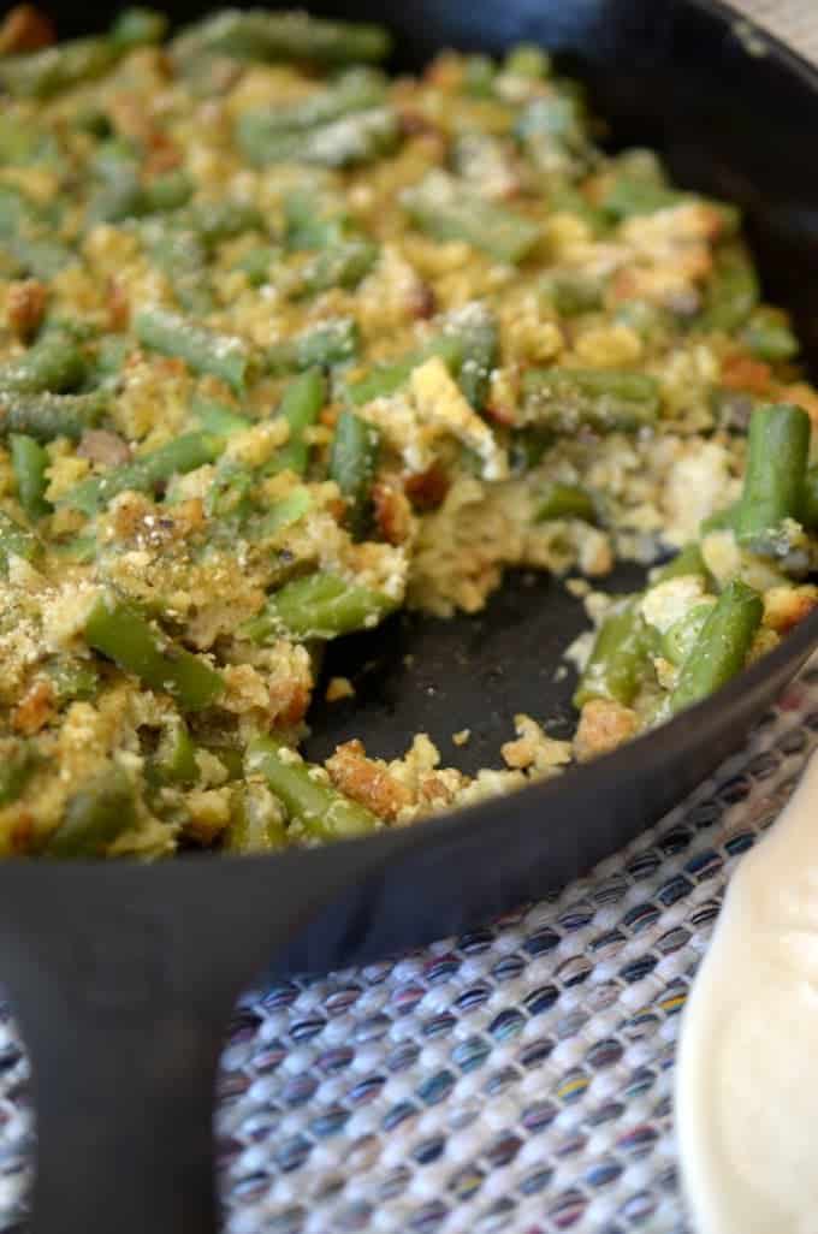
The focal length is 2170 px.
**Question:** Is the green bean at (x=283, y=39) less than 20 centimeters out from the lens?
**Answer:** no

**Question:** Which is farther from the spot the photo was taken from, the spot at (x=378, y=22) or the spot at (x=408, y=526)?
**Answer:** The spot at (x=378, y=22) is deeper.

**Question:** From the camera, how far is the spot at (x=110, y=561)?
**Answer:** 38.2 centimeters or so.

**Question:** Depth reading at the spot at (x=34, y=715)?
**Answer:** About 36.3 centimeters from the camera.

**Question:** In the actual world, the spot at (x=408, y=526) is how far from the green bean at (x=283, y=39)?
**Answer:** Straight line: 14.0 centimeters.

